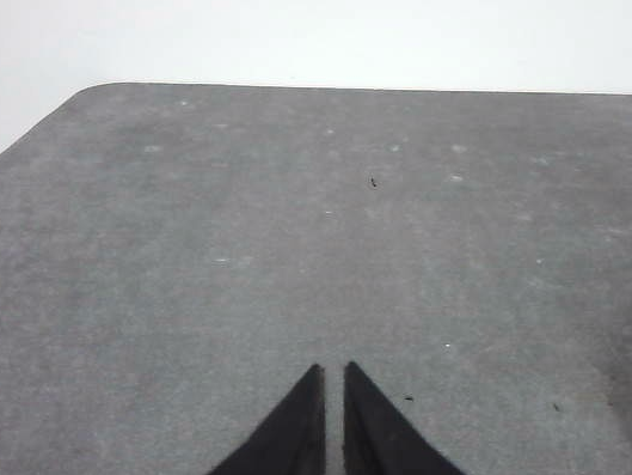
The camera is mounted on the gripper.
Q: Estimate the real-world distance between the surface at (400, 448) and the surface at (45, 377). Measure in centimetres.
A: About 25.1 centimetres.
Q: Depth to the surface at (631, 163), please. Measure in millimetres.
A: About 524 millimetres.
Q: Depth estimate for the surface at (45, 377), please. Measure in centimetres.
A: About 28.1 centimetres.
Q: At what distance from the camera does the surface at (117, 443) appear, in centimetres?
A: About 24.8 centimetres.
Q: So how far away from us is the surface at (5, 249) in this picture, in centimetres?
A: About 38.1 centimetres.
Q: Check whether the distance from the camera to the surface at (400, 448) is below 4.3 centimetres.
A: No.
